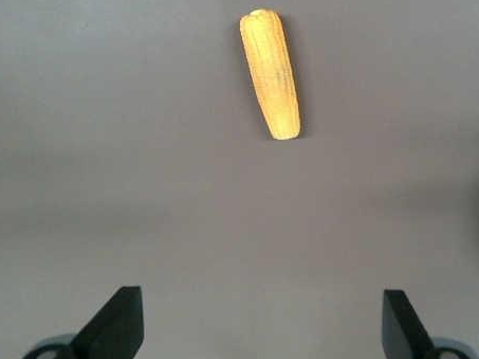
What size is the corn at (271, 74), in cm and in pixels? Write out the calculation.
Physical size ~ 15.4 cm
Opposite edges: (257, 11), (286, 139)
Size in pixels = sqrt((286 - 257)**2 + (139 - 11)**2) = 131 px
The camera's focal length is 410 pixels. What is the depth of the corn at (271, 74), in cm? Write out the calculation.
Depth = focal length * physical size / size in pixels = 410 * 15.4 / 131 = 48.2 cm
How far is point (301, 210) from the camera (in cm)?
56.5
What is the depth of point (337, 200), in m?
0.560
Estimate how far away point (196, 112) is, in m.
0.535
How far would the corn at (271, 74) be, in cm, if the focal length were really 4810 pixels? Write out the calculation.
Depth = focal length * physical size / size in pixels = 4810 * 15.4 / 131 = 565.5 cm
